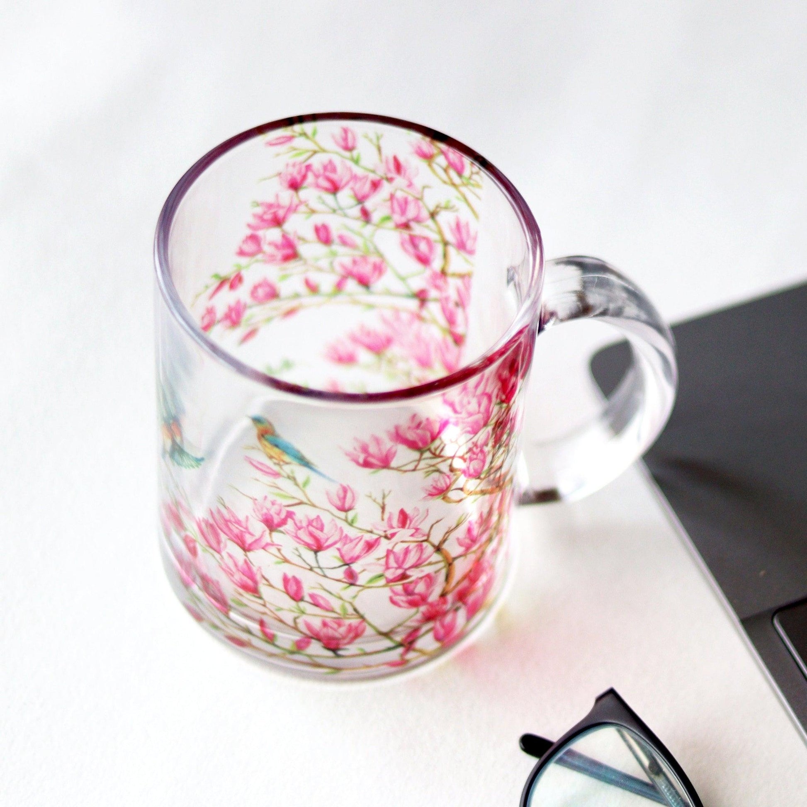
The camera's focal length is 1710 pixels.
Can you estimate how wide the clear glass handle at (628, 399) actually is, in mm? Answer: 35 mm
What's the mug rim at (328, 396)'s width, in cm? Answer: 7.7 cm
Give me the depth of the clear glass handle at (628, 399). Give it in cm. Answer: 41.8 cm
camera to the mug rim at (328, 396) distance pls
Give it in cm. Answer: 32.4 cm
